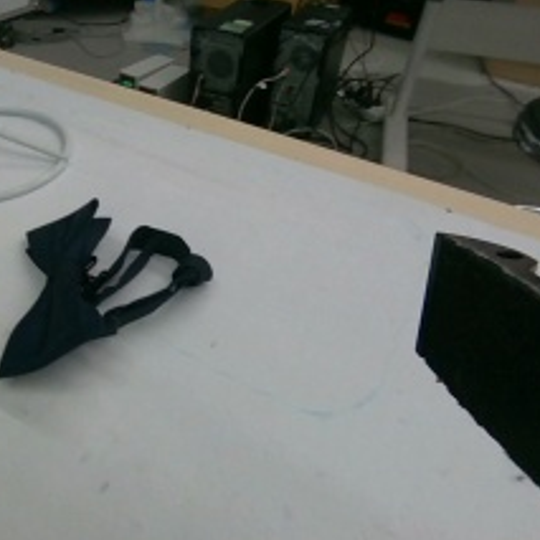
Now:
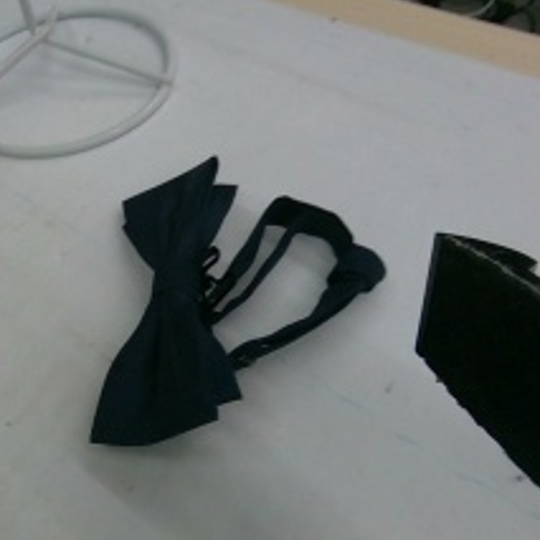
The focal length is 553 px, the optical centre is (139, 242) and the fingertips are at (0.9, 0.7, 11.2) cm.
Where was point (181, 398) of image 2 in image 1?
[65, 332]
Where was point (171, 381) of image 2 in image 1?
[58, 325]
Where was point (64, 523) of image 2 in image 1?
out of view
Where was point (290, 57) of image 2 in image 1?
[156, 148]
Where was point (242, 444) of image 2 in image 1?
[109, 381]
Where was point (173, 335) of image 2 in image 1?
[61, 305]
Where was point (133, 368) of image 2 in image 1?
[30, 327]
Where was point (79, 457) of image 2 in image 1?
out of view
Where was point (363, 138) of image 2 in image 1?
[204, 198]
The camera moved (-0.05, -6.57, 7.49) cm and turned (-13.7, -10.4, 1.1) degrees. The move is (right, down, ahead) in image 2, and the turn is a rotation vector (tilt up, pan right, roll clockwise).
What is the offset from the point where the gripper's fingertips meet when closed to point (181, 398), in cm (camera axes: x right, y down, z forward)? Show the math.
In image 1: (65, 332)
Lens distortion: small
Without the rotation = (65, 332) rotated by (13.7, 10.4, -1.1) degrees = (167, 199)
Shift in y = 199 - 398 = -199 px
Pixels from centre = 199 - 242 = -43 px
Depth = (focal length × move down - pixels from centre × move ahead) / shift = (553 × (-6.57) - (-43) × 7.49) / (-199) = (-3633.21 - (-322.07)) / (-199) = -3311.14 / (-199) = 16.6 cm
Right of the camera = (x - centre x) × depth / focal length = (181 - 139) × 16.6 / 553 = 1.3 cm
Down from the camera = (y - centre y) × depth / focal length = (398 - 242) × 16.6 / 553 = 4.7 cm
From the fingertips = (right, down, depth) - fingertips = (1.3, 4.7, 16.6) - (0.9, 0.7, 11.2) = (0.4, 4.0, 5.4) cm
Would the fingertips close on that exact spot? no
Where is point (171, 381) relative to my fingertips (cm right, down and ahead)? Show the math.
In image 1: (58, 325)
Lens distortion: small
Without the rotation = (58, 325) rotated by (13.7, 10.4, -1.1) degrees = (160, 192)
Shift in y = 192 - 381 = -189 px
Pixels from centre = 192 - 242 = -50 px
Depth = (focal length × move down - pixels from centre × move ahead) / shift = (553 × (-6.57) - (-50) × 7.49) / (-189) = (-3633.21 - (-374.5)) / (-189) = -3258.71 / (-189) = 17.2 cm
Right of the camera = (x - centre x) × depth / focal length = (171 - 139) × 17.2 / 553 = 1.0 cm
Down from the camera = (y - centre y) × depth / focal length = (381 - 242) × 17.2 / 553 = 4.3 cm
From the fingertips = (right, down, depth) - fingertips = (1.0, 4.3, 17.2) - (0.9, 0.7, 11.2) = (0.1, 3.6, 6.0) cm
Would the fingertips close on that exact spot? no
